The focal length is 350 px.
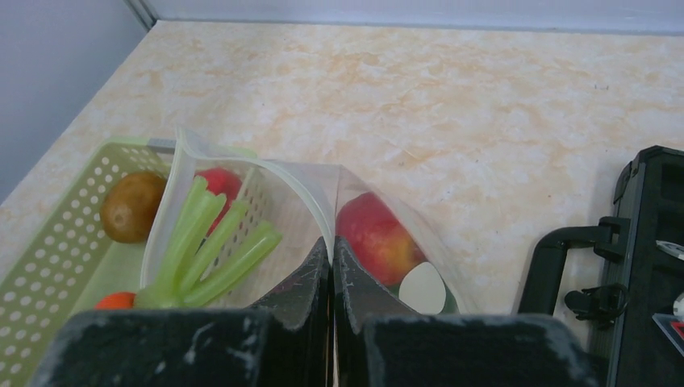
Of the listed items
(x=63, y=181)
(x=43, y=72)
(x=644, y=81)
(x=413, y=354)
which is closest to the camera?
(x=413, y=354)

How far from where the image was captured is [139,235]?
393 millimetres

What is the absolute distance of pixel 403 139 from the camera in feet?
1.440

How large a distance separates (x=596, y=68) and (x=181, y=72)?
0.622 m

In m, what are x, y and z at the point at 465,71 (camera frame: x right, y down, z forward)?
(0.172, -0.173, 0.482)

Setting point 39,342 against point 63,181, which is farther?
point 63,181

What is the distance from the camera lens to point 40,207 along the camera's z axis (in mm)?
484

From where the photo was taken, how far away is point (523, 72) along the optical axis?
0.464 meters

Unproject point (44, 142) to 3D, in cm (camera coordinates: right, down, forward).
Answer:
(-50.7, -9.1, 58.7)

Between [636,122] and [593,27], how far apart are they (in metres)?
0.182

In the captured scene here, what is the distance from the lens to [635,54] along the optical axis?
1.468 feet

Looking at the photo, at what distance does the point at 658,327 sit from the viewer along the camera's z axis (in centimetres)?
25.9

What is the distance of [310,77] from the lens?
52.8 centimetres

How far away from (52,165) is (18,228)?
105mm

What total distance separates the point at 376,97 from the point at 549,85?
0.223m

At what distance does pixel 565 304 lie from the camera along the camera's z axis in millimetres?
311

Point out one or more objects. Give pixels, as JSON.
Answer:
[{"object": "red fruit", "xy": [375, 238]}, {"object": "whitish zipper strip", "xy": [306, 197]}]

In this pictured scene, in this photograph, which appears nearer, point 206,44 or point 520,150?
point 520,150
